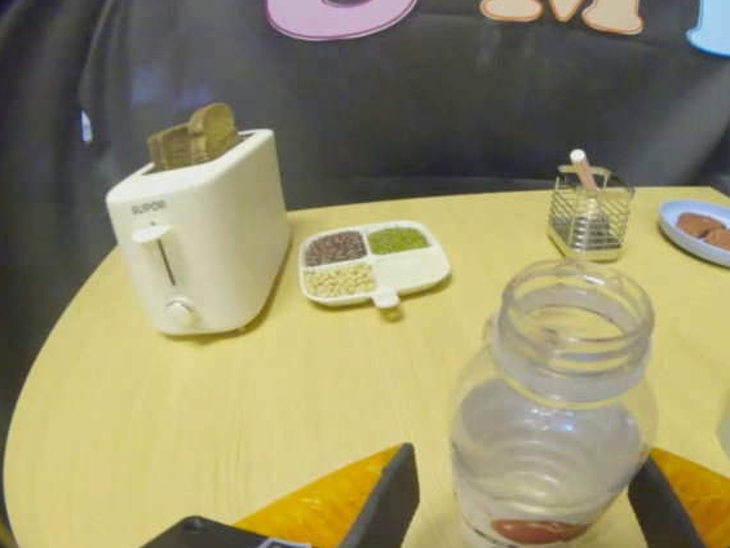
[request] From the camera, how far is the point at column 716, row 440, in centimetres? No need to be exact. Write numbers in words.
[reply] twenty centimetres
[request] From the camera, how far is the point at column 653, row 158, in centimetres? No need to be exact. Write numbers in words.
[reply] seventy centimetres
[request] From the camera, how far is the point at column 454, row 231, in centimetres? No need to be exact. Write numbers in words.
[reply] fifty-one centimetres
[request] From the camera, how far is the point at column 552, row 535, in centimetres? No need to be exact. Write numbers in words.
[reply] ten centimetres
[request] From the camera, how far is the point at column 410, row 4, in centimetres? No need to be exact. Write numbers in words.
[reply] fifty-seven centimetres
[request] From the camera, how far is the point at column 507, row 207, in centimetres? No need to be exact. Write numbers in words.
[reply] fifty-seven centimetres
